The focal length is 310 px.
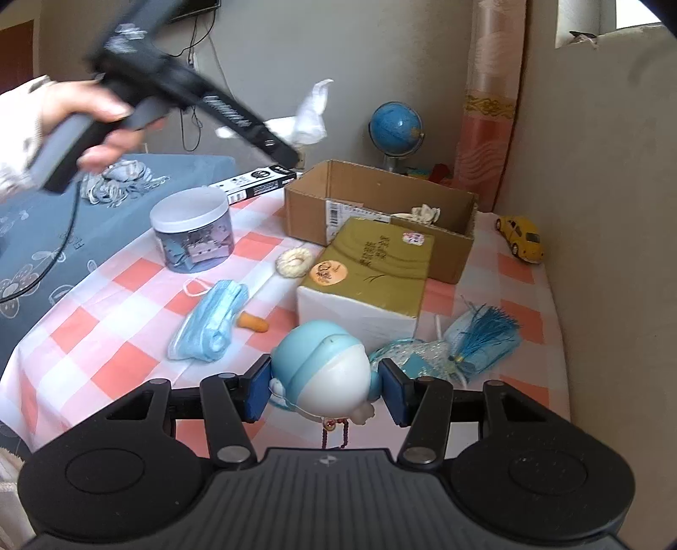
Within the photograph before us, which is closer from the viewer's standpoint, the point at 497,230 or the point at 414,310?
the point at 414,310

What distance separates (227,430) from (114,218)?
0.81m

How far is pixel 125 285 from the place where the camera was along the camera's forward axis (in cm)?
33.3

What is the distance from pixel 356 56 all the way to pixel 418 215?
1.08m

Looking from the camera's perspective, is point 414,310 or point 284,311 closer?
point 414,310

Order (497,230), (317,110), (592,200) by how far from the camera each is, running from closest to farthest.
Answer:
(317,110)
(592,200)
(497,230)

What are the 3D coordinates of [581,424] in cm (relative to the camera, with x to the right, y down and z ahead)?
(22.4, 11.9, 19.1)

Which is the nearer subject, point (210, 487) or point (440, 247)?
point (210, 487)

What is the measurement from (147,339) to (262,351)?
11.8 cm

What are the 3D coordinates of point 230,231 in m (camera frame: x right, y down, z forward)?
(-0.119, -0.072, 0.373)

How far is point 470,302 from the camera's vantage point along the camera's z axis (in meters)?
0.32

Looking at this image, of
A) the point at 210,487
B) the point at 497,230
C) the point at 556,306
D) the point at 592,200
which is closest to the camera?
the point at 210,487

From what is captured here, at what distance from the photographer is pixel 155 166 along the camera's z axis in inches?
35.94

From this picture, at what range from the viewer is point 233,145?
59.41 inches

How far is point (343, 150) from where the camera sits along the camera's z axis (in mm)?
1331

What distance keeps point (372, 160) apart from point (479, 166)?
2.009 feet

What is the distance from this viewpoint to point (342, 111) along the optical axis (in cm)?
121.7

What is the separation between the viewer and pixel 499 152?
753 millimetres

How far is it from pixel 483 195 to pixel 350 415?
3.039ft

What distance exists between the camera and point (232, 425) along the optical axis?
6.8 centimetres

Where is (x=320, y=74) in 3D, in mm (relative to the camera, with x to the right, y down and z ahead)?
(-31, -938, 1143)

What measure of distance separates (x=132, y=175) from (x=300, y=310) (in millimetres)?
860

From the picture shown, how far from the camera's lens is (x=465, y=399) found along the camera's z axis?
0.285 ft
